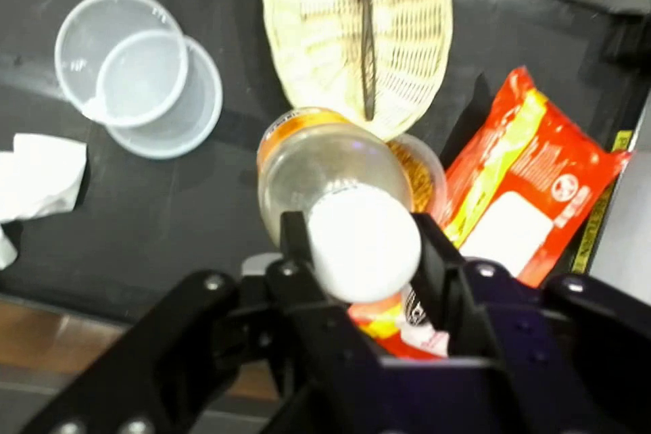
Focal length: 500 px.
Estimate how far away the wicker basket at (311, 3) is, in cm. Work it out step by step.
True span ≈ 15.7 cm
Opposite edges: (270, 44), (449, 44)
Span in the image = 449 - 270 = 179 px
Distance = focal length × true span / span in the image = 500 × 15.7 / 179 = 43.9 cm
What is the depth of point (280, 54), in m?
0.43
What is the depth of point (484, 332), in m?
0.10
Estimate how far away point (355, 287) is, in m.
0.15
